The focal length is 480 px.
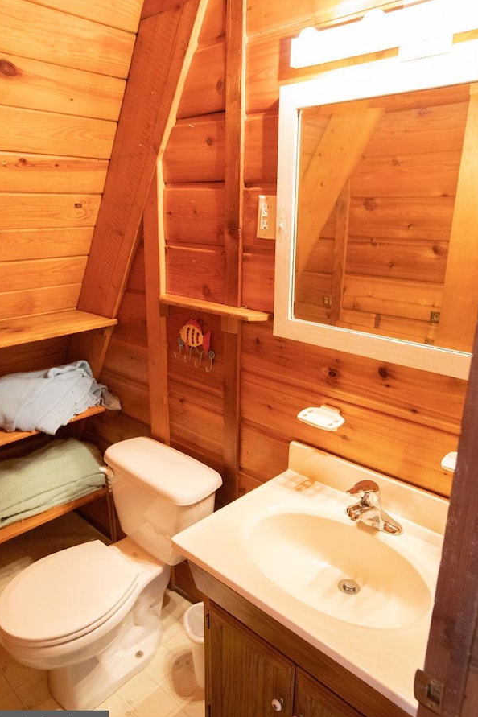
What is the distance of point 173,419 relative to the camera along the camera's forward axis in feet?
6.12

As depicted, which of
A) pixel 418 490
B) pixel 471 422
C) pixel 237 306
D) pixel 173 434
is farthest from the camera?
pixel 173 434

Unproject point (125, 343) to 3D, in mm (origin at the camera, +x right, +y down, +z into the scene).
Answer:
(-472, -63, 1983)

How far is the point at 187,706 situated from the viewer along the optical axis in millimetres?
1617

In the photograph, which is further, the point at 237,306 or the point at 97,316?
the point at 97,316

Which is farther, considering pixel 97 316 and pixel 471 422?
pixel 97 316

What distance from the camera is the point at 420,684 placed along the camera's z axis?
0.55 m

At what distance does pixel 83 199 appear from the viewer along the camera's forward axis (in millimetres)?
1767

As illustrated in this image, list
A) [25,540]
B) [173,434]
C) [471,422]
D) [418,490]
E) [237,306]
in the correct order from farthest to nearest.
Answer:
[25,540] → [173,434] → [237,306] → [418,490] → [471,422]

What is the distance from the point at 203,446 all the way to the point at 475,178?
122cm

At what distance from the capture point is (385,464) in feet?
4.20

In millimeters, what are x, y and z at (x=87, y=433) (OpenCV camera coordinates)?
(-761, 376, 2396)

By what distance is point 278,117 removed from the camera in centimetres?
124

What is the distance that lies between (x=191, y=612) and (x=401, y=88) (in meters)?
1.70

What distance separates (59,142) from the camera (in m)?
1.56

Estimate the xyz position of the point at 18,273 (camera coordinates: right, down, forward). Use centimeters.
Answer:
(-82, -32, 178)

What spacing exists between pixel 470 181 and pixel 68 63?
1.19 metres

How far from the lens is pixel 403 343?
112 centimetres

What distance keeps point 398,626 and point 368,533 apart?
22 centimetres

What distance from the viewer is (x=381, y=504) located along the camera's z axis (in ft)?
4.19

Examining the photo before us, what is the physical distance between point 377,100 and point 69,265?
4.30ft

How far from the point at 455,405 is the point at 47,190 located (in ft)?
4.75

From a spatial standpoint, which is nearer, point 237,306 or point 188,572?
point 237,306
